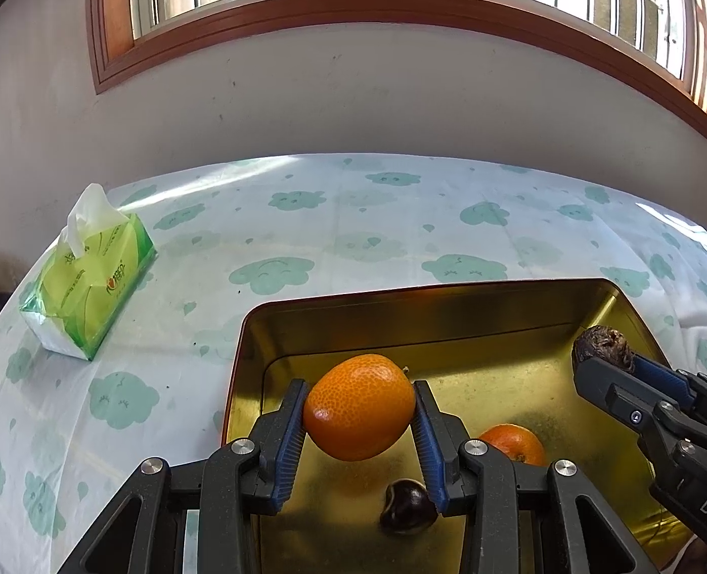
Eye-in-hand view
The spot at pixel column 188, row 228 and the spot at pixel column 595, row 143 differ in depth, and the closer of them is the spot at pixel column 188, row 228.
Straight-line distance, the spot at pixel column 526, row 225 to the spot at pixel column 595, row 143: 398 mm.
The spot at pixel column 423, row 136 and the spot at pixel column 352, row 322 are 462 mm apart.
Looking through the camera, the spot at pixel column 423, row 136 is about 503 mm away.
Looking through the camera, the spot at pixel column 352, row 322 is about 167 mm away.
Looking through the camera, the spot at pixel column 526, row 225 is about 295 mm away.
